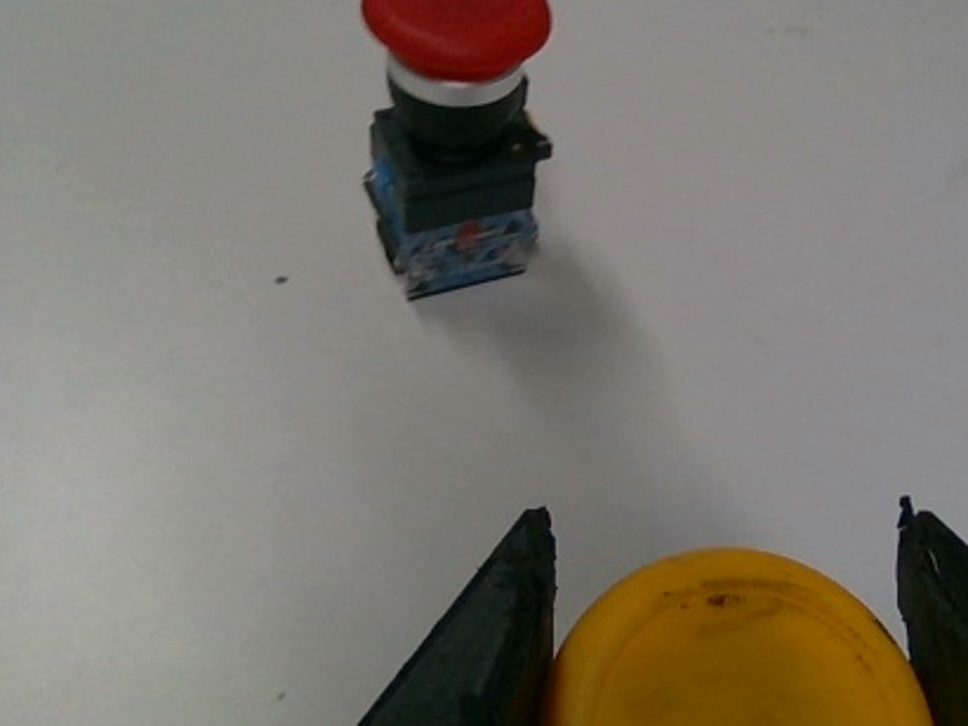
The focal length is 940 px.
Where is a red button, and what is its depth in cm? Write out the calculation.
Position in the image: (460, 15)
Opposite edges: (363, 15), (549, 15)
Size in the image = 549 - 363 = 186 px
Physical size: about 3.7 cm
Depth = focal length * physical size / size in the image = 940 * 3.7 / 186 = 18.7 cm
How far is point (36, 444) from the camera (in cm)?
19.5
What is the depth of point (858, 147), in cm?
30.9
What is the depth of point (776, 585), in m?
0.087
